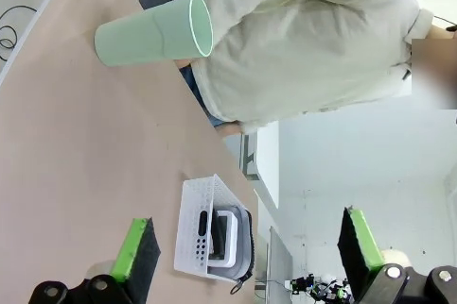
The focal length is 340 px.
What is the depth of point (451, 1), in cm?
339.4
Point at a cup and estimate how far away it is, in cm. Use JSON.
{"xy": [157, 31], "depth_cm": 43.4}
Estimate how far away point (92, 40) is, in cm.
47.1
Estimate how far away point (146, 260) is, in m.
0.116
